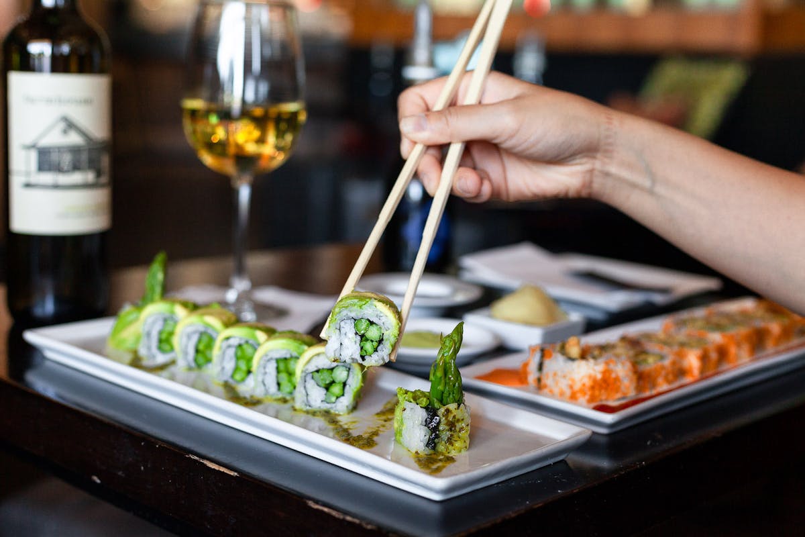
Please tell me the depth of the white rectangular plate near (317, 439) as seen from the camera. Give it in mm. The white rectangular plate near (317, 439) sits about 757 mm away.
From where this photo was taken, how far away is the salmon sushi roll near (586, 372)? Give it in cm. 84.5 cm from the camera.
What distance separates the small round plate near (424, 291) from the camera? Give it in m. Maybe 1.182 m.
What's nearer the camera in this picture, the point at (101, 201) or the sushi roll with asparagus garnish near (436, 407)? The sushi roll with asparagus garnish near (436, 407) is the nearer one.
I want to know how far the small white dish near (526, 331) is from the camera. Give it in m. The small white dish near (526, 331) sits about 0.992 m away.
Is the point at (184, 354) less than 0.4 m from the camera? No
